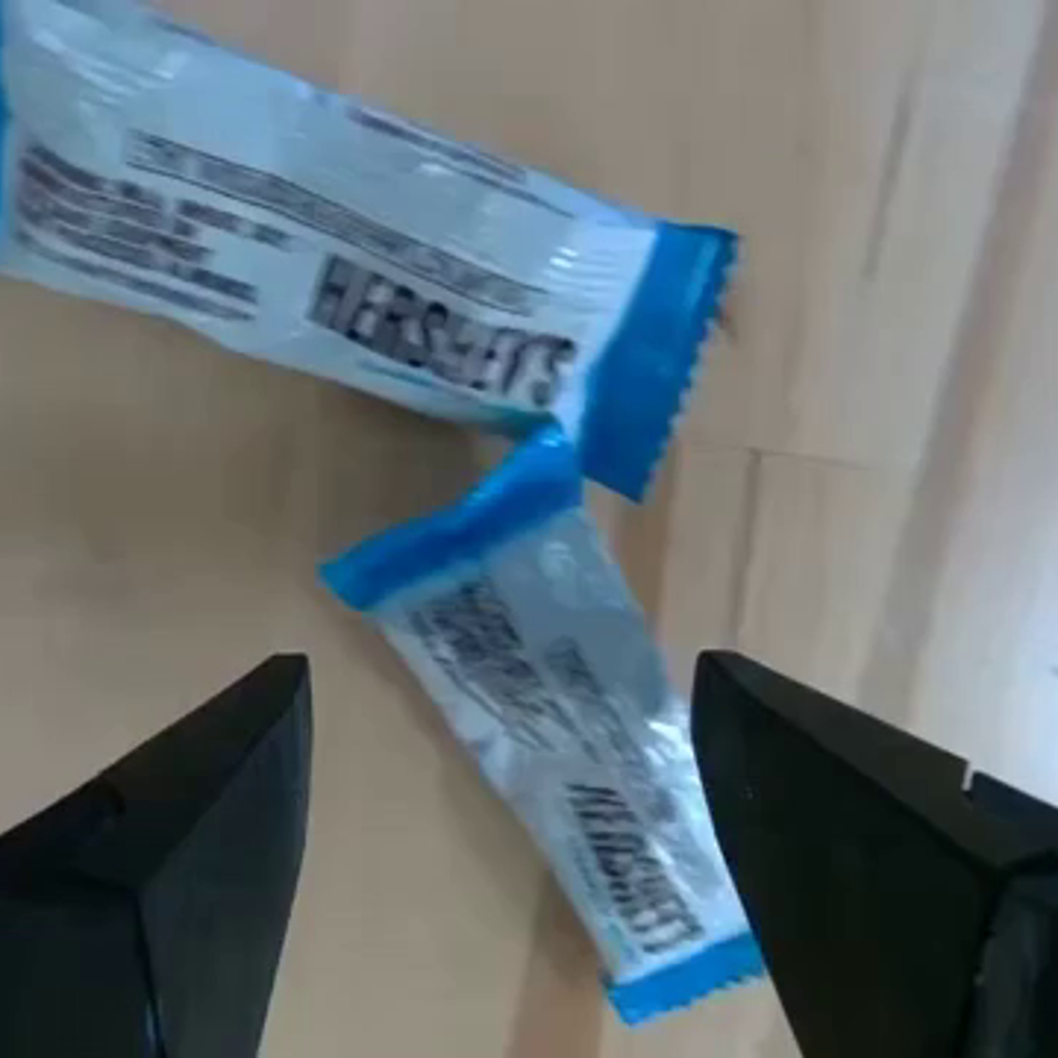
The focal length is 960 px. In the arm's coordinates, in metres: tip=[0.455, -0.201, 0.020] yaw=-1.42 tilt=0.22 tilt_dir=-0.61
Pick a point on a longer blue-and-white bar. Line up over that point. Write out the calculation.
Longer blue-and-white bar: at (307, 251)
Where the gripper would land: (515, 682)
Offset right in the image ≈ -0.023 m
Offset up in the image ≈ 0.049 m
Image right, in the arm's axes = (cos(yaw), sin(yaw)) = (cos(-1.42), sin(-1.42)) = (0.150, -0.989)
Image up, in the arm's axes = (-sin(yaw), cos(yaw)) = (0.989, 0.150)
Move = offset right × image right + offset up × image up = -0.023 × (0.150, -0.989) + 0.049 × (0.989, 0.150) = (0.045, 0.030) m
Goal = tip + move = (0.455, -0.201) + (0.045, 0.030) = (0.500, -0.171) m
Length of the move = √(0.045² + 0.030²) = 0.054 m
Lined up before the move (within 0.02 m)? 0.054 ≥ 0.02, so no
